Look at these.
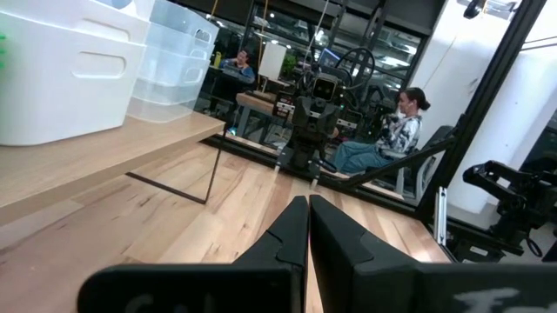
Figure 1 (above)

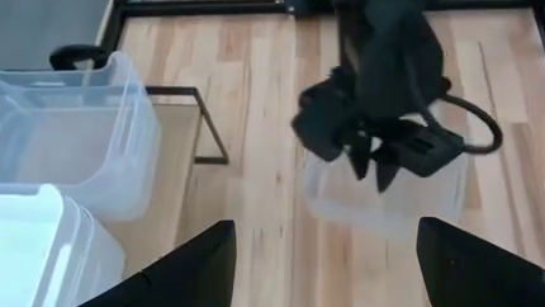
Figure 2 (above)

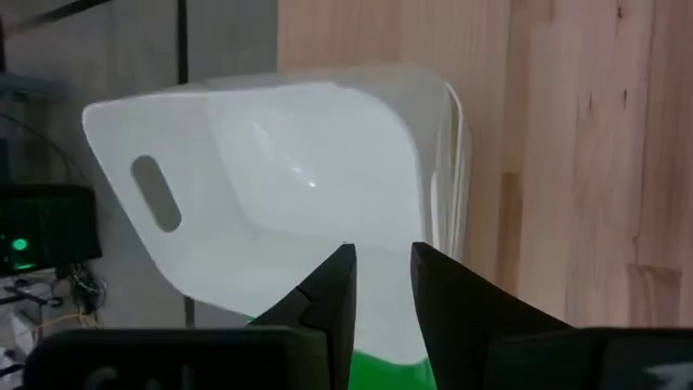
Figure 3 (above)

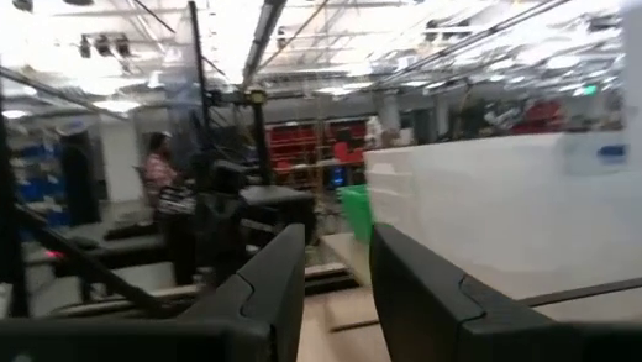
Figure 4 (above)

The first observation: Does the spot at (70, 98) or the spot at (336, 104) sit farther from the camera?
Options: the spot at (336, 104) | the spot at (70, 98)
the spot at (336, 104)
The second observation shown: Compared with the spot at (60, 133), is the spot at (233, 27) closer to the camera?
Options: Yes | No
No
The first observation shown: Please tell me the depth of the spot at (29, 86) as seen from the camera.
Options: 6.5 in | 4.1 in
6.5 in
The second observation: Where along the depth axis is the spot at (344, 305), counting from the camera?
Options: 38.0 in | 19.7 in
19.7 in
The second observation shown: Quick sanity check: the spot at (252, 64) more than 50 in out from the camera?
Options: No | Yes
No
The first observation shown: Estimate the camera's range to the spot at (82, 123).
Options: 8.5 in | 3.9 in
8.5 in
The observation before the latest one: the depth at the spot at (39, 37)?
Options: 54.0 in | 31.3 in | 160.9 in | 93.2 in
93.2 in
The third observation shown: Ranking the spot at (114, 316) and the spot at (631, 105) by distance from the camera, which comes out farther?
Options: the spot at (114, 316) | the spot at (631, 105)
the spot at (114, 316)
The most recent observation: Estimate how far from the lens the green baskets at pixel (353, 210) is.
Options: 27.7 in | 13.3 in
27.7 in
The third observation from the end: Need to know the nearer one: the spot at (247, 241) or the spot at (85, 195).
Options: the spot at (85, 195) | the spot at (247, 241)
the spot at (85, 195)
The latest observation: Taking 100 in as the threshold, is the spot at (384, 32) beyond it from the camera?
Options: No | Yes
Yes
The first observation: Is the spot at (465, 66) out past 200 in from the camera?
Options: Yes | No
No
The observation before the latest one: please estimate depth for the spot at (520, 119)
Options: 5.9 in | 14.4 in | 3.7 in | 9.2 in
14.4 in
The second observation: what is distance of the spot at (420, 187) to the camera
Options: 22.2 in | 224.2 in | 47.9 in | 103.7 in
22.2 in
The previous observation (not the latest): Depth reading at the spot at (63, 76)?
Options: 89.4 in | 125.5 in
89.4 in
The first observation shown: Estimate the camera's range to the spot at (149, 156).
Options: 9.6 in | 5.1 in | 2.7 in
9.6 in
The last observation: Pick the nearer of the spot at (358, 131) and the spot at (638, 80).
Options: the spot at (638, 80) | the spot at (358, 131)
the spot at (638, 80)
